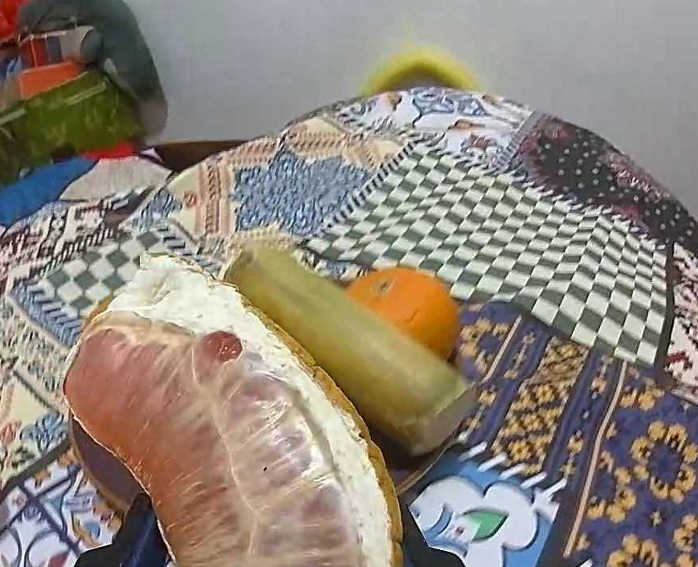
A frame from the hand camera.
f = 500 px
Find the distance between the spot at (316, 177) and the camera.
[A] 0.452 m
[B] 0.989 m
A

how far away is the spot at (446, 383) from the spot at (19, 101)
[A] 0.869 m
[B] 0.489 m
[C] 2.742 m
[D] 1.544 m
D

Judge whether the spot at (19, 101) lies more than 0.6 m away from the camera.
[A] No
[B] Yes
B

The spot at (661, 365) or the spot at (446, 383), which one's closer?
[A] the spot at (446, 383)
[B] the spot at (661, 365)
A

Kindly provide the distance between the spot at (106, 461) and the spot at (316, 177).
[A] 0.327 m
[B] 2.013 m
[C] 1.098 m
[D] 0.599 m
A

What is the depth separation between the spot at (429, 524) and the spot at (229, 169), the farther of the two?
[A] 0.557 m
[B] 2.129 m
[C] 1.089 m
[D] 0.285 m
D

